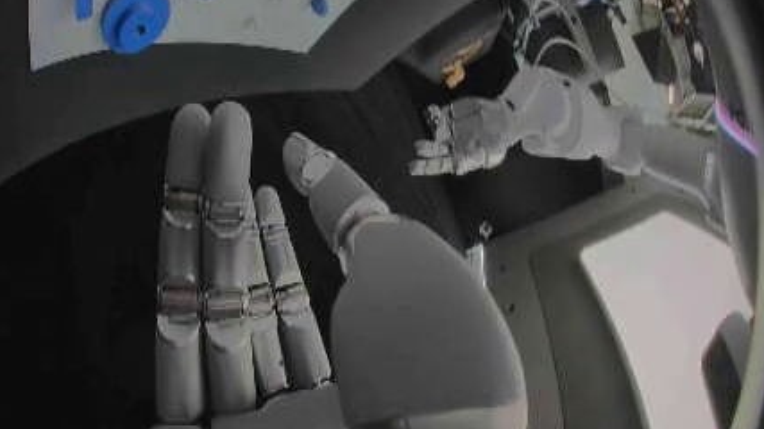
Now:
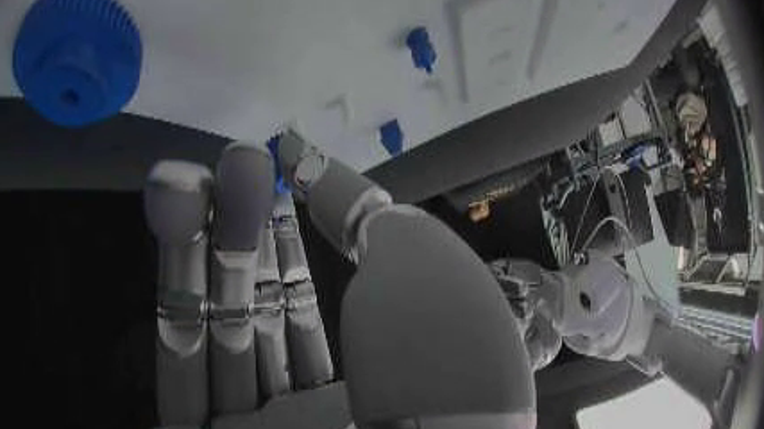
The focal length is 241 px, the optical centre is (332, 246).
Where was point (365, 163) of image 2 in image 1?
[312, 37]
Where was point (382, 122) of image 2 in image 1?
[310, 0]
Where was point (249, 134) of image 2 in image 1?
[227, 36]
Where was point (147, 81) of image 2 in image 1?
[169, 18]
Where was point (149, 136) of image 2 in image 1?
[166, 59]
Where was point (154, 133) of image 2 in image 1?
[170, 55]
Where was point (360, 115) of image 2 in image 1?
out of view
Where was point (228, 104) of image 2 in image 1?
[213, 19]
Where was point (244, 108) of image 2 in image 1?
[222, 18]
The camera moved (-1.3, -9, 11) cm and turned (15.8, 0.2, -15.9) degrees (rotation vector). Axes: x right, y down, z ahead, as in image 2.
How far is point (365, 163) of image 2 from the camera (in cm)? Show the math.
Match in image 1: (312, 37)
Lens distortion: too large to triangulate
Depth ≈ 28.8 cm
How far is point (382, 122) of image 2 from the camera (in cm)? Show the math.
Match in image 1: (310, 0)
Lens distortion: too large to triangulate
Depth ≈ 20.3 cm
